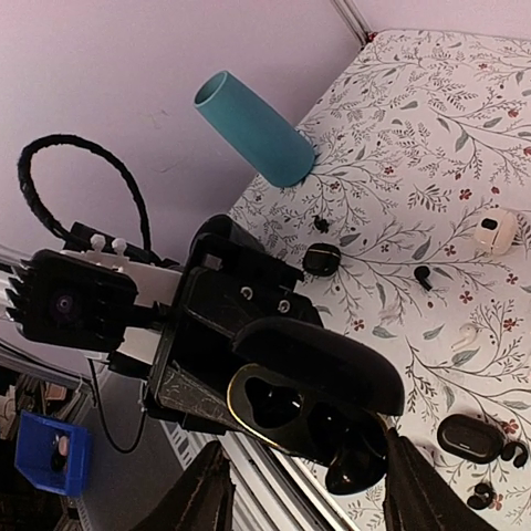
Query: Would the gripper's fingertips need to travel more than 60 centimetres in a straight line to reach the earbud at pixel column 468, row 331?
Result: no
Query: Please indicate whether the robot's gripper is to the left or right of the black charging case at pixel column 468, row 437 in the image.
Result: left
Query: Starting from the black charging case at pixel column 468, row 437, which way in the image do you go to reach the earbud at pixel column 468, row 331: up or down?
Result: up
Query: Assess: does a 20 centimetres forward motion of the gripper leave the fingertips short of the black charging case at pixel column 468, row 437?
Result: no
